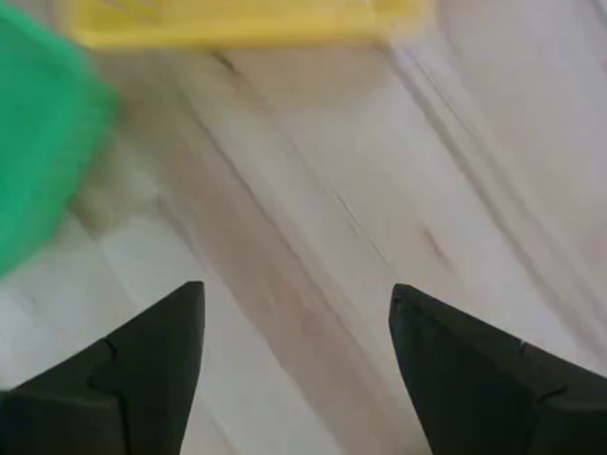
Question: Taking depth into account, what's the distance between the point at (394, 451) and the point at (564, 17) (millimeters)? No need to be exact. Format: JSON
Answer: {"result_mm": 190}

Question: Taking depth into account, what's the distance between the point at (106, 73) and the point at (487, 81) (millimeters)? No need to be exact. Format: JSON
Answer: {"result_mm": 163}

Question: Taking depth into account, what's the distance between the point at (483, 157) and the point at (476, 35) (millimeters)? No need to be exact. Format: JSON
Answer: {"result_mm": 47}

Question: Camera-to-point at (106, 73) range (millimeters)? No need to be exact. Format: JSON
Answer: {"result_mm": 199}

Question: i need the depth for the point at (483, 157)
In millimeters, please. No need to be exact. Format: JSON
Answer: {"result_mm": 189}

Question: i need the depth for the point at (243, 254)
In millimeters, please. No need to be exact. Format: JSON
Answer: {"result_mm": 203}

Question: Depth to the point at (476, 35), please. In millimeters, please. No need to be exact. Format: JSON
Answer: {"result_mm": 183}

